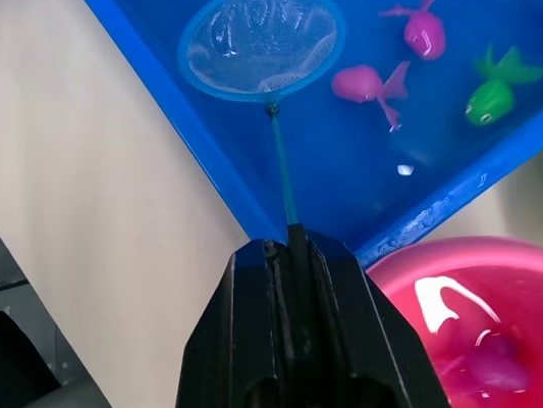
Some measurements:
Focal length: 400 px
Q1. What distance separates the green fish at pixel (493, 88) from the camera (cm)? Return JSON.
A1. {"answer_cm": 19}

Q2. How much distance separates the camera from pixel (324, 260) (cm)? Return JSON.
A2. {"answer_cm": 7}

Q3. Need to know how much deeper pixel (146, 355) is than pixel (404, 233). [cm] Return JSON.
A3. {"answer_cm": 6}

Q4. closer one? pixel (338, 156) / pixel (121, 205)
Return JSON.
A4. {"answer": "pixel (338, 156)"}

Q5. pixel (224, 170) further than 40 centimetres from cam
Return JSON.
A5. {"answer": false}

